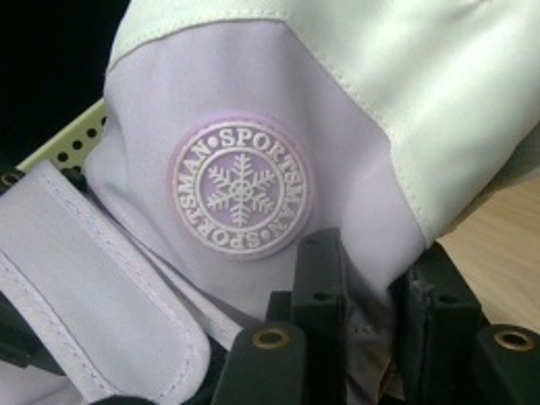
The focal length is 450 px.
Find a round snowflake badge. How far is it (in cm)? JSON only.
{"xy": [239, 185], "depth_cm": 8.2}
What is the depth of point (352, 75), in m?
0.080
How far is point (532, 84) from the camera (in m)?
0.074
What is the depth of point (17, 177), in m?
0.130
